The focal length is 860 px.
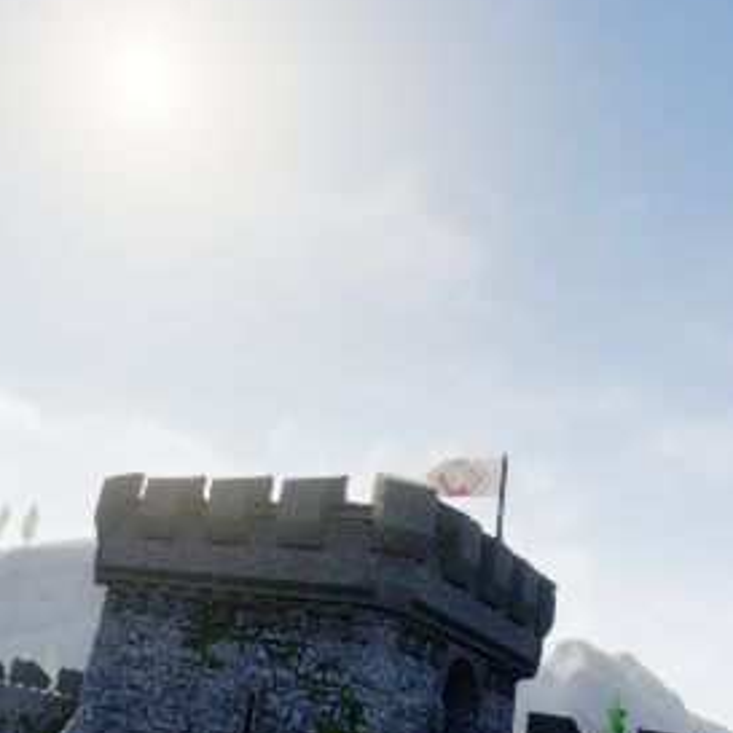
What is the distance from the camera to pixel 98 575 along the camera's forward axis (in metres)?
26.1

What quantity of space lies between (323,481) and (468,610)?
585 cm

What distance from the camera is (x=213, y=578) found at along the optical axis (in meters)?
24.1

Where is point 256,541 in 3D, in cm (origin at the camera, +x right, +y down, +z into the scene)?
(-328, 494, 2393)

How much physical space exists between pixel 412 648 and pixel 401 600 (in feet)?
6.63

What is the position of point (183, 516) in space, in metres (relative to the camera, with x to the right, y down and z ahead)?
(-5.70, 4.60, 25.48)

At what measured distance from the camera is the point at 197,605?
24336 millimetres

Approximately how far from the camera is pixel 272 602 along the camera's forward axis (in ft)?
76.9

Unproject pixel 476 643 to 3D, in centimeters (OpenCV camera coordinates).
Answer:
(291, 805, 2571)

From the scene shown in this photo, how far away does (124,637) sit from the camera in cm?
2517

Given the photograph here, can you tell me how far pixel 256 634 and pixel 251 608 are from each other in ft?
2.34

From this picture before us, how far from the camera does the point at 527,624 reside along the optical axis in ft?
93.2

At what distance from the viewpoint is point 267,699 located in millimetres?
22281

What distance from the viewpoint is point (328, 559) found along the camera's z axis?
2265cm

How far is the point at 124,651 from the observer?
983 inches
